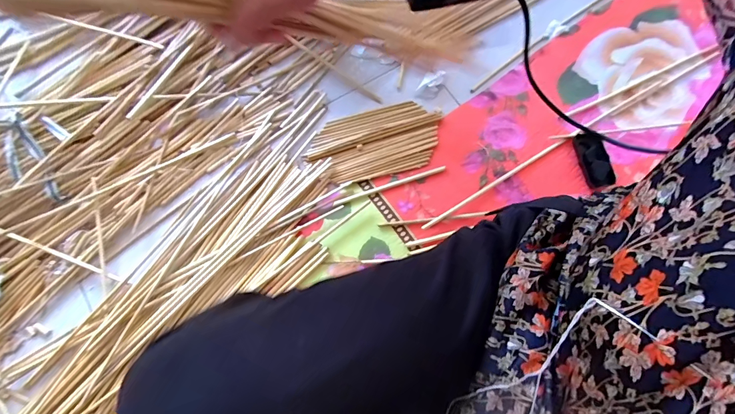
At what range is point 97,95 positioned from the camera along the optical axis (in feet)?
2.496

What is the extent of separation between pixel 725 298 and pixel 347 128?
682 mm

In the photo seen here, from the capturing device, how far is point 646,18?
0.920m

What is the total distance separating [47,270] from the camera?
70.7cm

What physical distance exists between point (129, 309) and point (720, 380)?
0.759 m

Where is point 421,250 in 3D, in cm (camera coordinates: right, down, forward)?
(9.9, 7.9, 71.1)

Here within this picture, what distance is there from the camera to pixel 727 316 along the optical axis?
181 mm

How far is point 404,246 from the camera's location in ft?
2.342

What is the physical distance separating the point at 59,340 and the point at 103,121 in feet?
1.359

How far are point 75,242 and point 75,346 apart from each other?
0.190 metres

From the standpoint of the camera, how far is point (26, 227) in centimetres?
69.5

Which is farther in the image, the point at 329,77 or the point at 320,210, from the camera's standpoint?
the point at 329,77

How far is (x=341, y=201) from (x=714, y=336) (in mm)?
599

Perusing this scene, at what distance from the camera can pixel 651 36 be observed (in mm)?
905

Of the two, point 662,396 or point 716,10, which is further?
point 716,10

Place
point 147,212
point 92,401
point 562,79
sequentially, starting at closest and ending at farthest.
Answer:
point 92,401 < point 147,212 < point 562,79

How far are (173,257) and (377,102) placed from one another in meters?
0.500

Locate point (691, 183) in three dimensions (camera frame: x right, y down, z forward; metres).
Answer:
(0.176, -0.013, 0.211)

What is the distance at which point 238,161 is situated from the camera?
30.46 inches

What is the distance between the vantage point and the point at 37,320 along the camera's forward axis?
69.2 cm

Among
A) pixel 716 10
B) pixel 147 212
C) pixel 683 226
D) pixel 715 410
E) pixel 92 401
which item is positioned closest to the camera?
pixel 715 410

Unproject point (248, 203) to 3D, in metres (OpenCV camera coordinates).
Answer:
(-0.226, -0.006, 0.738)

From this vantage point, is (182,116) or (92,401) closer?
(92,401)
